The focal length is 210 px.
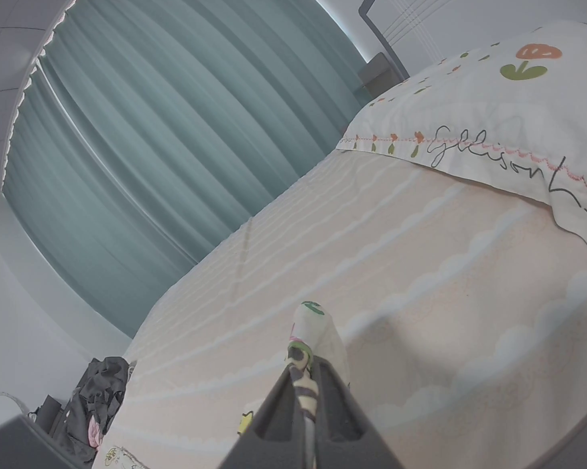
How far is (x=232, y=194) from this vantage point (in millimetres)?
1264

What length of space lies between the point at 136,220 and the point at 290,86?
1360 millimetres

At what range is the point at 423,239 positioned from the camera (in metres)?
0.170

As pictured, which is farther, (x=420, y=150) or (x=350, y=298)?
(x=420, y=150)

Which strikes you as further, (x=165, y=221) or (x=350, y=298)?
(x=165, y=221)

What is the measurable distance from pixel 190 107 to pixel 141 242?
3.379 ft

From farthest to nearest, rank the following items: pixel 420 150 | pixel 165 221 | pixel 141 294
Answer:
pixel 141 294
pixel 165 221
pixel 420 150

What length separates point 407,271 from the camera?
157mm

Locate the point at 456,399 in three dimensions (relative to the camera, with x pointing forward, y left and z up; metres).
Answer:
(0.067, -0.083, -0.082)

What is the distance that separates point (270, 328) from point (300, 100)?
3.980 ft

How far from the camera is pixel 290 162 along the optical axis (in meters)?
1.202

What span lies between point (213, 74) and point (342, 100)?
2.441 feet

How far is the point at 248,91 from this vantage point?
1031 millimetres

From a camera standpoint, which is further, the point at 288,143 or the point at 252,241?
the point at 288,143

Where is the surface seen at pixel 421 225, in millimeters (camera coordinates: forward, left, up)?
(184, -126, 11)

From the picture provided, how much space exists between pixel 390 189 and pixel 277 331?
0.242 m

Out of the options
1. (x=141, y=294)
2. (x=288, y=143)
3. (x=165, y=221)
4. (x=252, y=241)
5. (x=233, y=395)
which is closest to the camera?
(x=233, y=395)

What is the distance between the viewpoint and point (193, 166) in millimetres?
1187

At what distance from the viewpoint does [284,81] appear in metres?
1.023

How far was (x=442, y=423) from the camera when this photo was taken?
2.45 inches

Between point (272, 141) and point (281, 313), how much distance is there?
3.654 feet

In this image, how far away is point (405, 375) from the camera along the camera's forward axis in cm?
9.7

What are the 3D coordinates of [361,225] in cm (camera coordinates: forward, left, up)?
(26.5, -8.9, 1.3)
